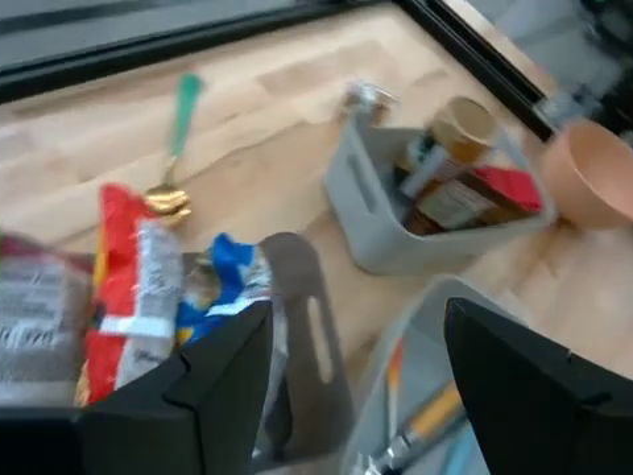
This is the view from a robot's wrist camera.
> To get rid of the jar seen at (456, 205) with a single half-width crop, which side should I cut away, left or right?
right
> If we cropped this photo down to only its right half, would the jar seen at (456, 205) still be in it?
yes
